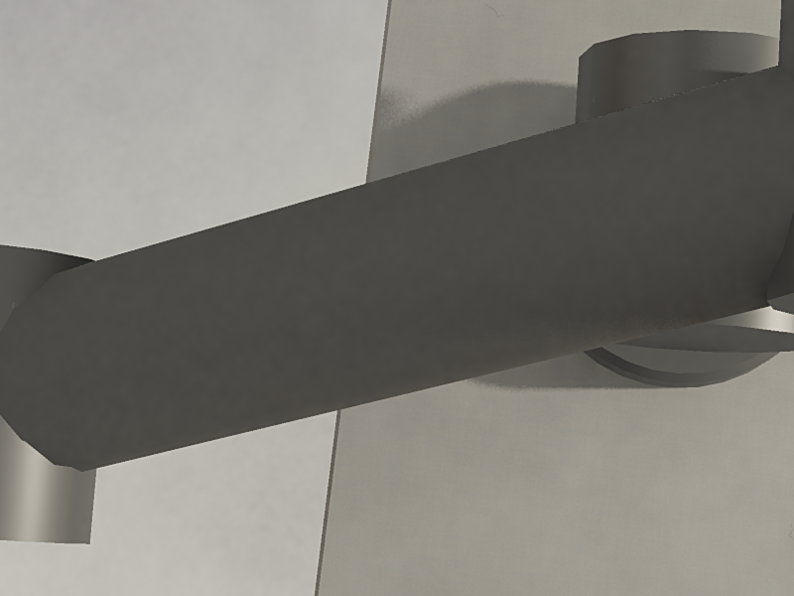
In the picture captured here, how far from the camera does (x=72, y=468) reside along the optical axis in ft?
2.414

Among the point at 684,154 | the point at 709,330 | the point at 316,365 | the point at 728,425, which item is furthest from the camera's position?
the point at 728,425

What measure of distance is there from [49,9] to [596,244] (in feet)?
4.057

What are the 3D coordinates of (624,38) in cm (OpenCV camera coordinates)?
(8.8, -10.0, 73.0)

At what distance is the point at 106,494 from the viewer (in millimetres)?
1713

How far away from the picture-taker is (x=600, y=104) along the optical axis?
73.7 cm

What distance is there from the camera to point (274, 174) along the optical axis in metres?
1.739

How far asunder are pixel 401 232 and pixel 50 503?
0.600ft

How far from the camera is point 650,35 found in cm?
72.3

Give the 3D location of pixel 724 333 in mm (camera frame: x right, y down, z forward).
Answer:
(126, 14, 727)

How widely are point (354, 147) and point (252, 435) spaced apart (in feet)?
0.918

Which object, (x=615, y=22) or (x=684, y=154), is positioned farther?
(x=615, y=22)

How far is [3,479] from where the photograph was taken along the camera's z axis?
714mm

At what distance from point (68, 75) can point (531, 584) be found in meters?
1.040

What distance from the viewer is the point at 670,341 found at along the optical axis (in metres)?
0.769

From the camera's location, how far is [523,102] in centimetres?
87.8

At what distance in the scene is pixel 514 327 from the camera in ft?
2.134

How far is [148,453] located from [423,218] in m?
0.156

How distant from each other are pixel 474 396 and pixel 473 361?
19.9 cm

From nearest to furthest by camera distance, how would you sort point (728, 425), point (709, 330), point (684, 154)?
point (684, 154), point (709, 330), point (728, 425)

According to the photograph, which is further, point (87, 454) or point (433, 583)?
point (433, 583)

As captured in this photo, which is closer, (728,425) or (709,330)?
(709,330)

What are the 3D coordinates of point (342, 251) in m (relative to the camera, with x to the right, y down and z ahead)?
(-0.019, -0.016, 0.664)
